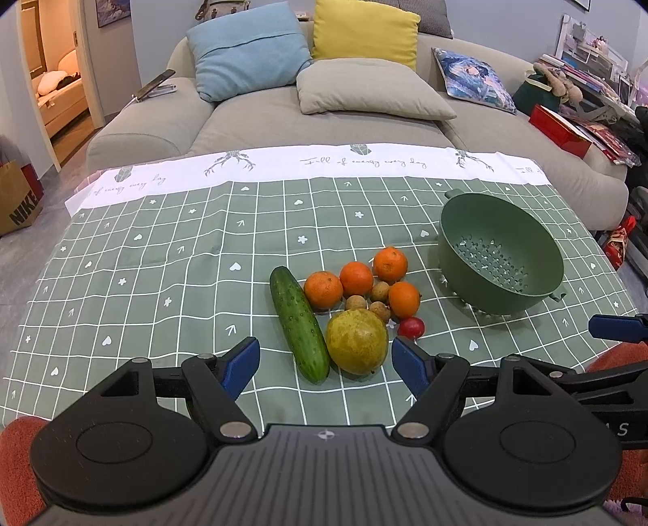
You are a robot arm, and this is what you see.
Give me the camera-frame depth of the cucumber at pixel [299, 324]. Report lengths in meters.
about 0.311m
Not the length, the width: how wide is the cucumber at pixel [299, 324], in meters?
about 0.039m
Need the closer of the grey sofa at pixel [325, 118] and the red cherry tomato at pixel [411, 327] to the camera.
the red cherry tomato
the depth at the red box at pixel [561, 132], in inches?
about 31.3in
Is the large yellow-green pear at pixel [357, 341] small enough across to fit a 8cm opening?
yes
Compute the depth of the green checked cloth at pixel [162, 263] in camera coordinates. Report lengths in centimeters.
about 40.2cm
